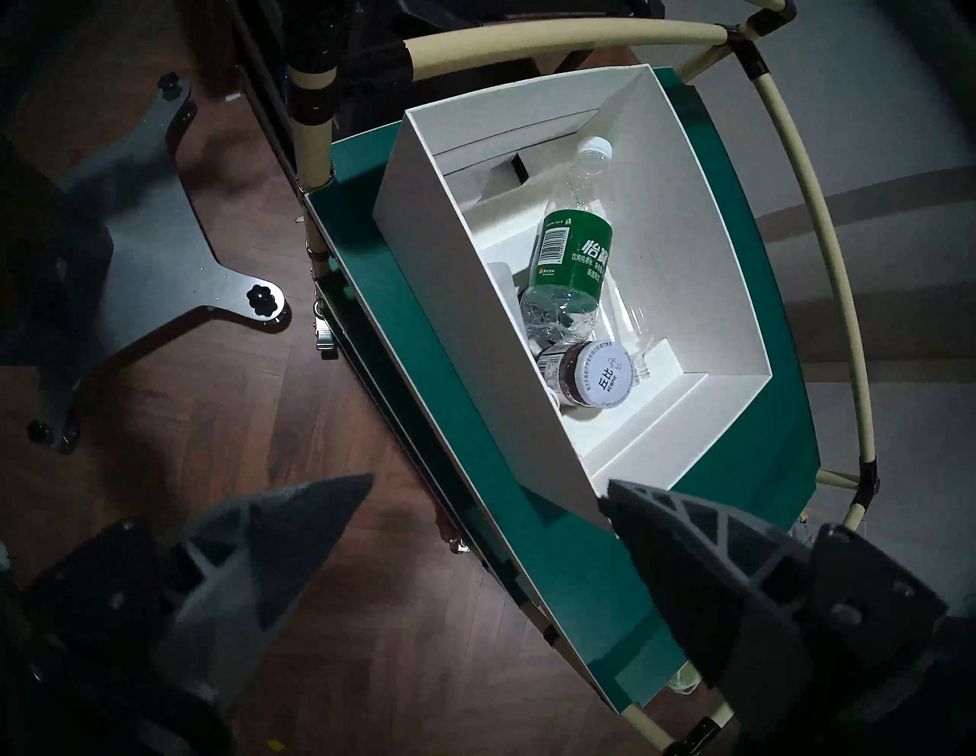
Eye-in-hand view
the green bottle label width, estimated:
0.06 m
